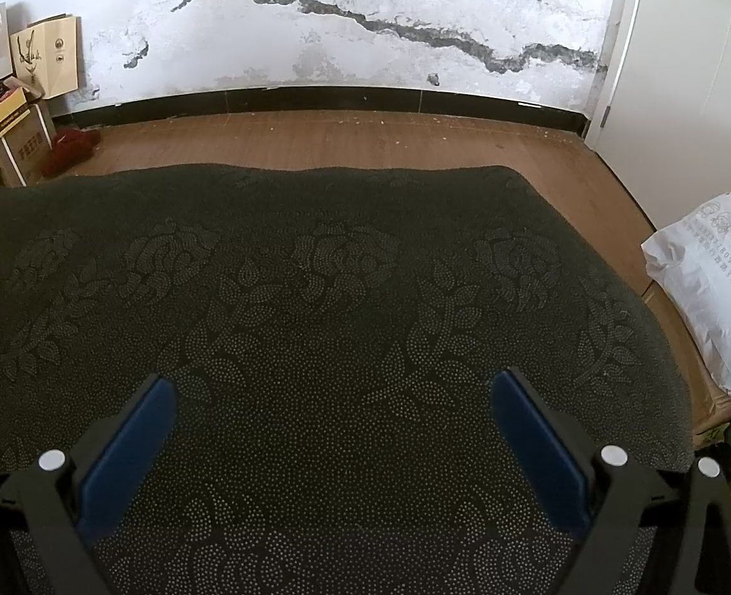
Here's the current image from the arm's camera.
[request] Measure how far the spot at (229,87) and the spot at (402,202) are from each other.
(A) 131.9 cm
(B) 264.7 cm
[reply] A
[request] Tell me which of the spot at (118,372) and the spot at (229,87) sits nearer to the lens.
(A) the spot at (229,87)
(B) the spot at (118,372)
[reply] B
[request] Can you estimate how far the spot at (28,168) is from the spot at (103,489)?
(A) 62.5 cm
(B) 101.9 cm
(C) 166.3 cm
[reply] C
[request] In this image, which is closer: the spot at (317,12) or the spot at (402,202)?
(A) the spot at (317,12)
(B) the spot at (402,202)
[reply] B
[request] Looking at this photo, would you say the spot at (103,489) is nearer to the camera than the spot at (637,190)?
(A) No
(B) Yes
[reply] B
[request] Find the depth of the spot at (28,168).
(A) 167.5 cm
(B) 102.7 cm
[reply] B
